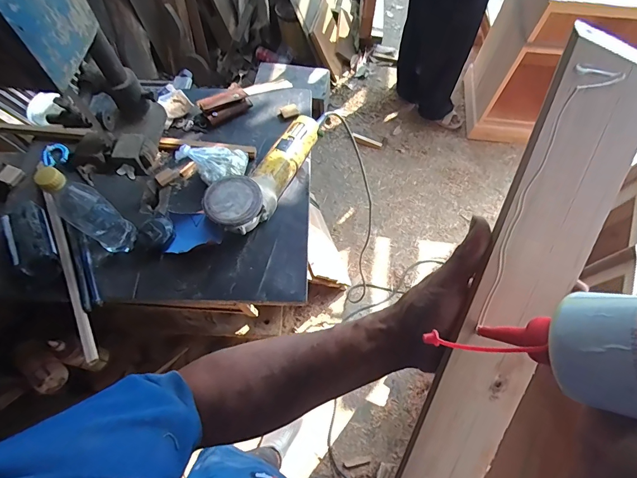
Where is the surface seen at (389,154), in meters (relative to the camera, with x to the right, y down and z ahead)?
(0.363, -0.432, 1.853)

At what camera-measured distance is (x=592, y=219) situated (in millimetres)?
276

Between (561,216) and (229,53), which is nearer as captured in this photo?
(561,216)

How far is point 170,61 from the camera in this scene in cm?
202.8

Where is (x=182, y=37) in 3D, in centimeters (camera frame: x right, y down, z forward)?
(-72.9, -108.7, 194.2)

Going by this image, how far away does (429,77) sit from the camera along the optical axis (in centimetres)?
172.6

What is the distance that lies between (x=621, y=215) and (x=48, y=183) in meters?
0.883

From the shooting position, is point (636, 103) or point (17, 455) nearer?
point (17, 455)

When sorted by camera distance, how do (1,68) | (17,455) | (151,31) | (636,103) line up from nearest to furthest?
(17,455)
(636,103)
(1,68)
(151,31)

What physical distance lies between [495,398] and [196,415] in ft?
0.839

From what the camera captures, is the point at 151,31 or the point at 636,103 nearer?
the point at 636,103

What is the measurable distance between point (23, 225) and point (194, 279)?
1.187 ft

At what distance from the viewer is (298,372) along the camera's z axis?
31.8 centimetres

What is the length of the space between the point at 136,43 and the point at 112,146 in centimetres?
180.3

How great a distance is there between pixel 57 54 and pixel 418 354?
433 millimetres

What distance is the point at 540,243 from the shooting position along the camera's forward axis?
269 millimetres

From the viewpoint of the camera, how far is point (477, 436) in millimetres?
319

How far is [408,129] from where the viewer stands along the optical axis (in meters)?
1.920

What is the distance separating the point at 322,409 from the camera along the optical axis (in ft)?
4.406

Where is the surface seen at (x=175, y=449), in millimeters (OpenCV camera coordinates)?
(-117, 171, 294)

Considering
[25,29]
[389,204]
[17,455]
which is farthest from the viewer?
[389,204]

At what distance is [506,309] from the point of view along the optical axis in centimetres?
28.0

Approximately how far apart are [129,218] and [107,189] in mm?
82
